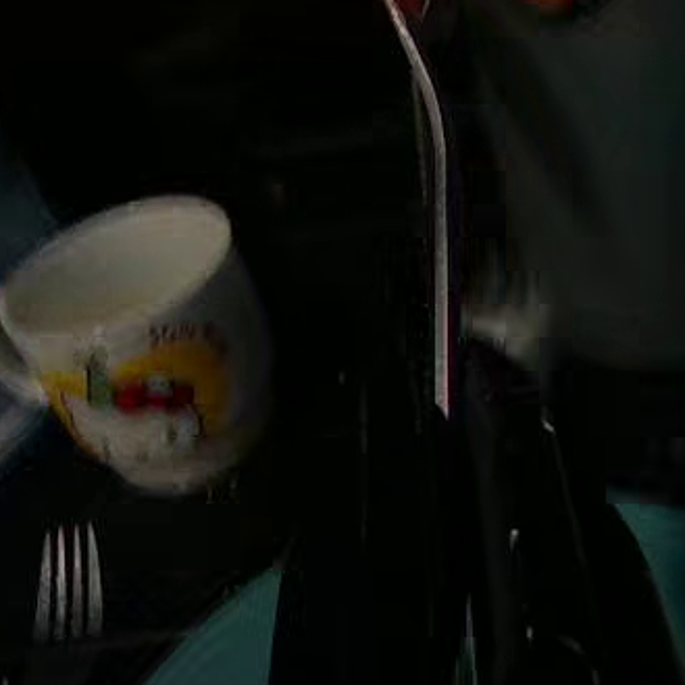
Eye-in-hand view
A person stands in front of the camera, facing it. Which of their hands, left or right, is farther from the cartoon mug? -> Left
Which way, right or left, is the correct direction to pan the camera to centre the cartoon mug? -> Left
